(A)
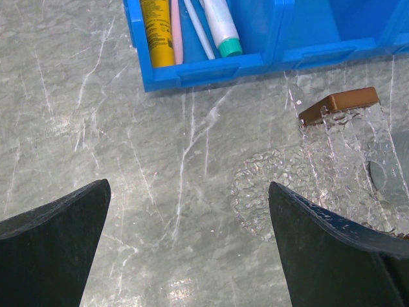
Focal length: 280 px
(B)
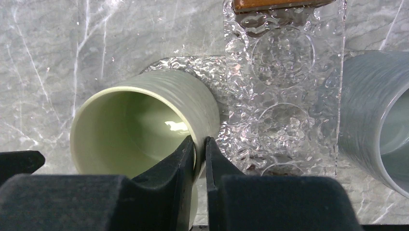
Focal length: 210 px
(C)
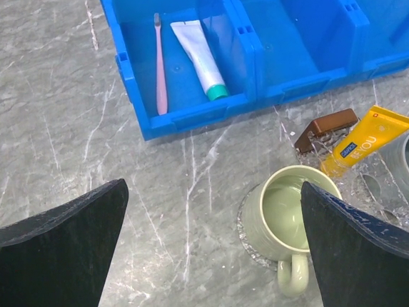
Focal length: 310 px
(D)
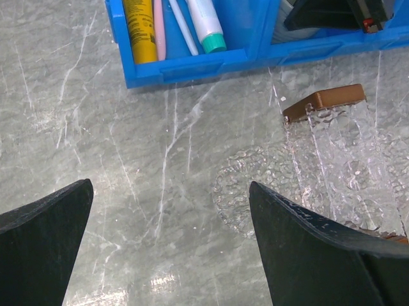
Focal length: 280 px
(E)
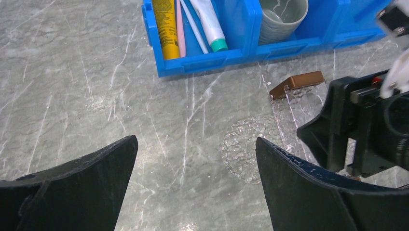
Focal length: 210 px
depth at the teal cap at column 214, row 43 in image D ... 338 mm
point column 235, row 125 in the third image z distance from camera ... 445 mm
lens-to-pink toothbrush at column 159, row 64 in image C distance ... 466 mm
